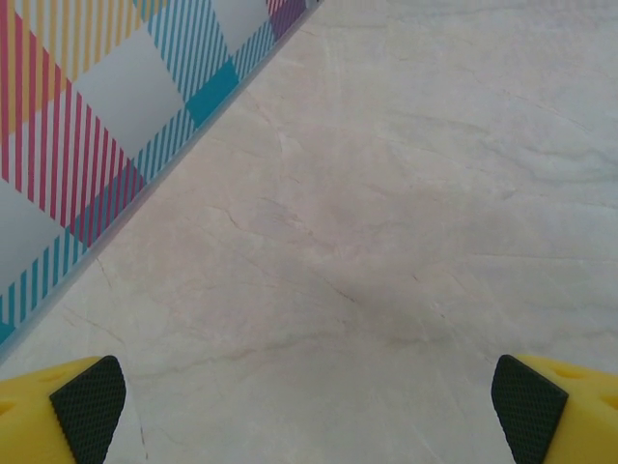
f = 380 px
Query: Could you estimate how far pixel (228,423) is from the camera?
A: 0.103 m
B: 0.146 m
C: 0.297 m
D: 0.209 m
Result: D
Query: Is pixel (104,170) at a shallower depth than pixel (457,229)?
A: Yes
B: No
Result: B
Query: For this image, determine the depth of pixel (537,247).
A: 0.230 m
B: 0.128 m
Result: A
Query: Depth-wise, pixel (143,289) or pixel (288,373): which comes first?
A: pixel (143,289)
B: pixel (288,373)
Result: B
Query: What depth would a depth sensor at the camera report for pixel (333,299)?
A: 0.238 m
B: 0.375 m
Result: A
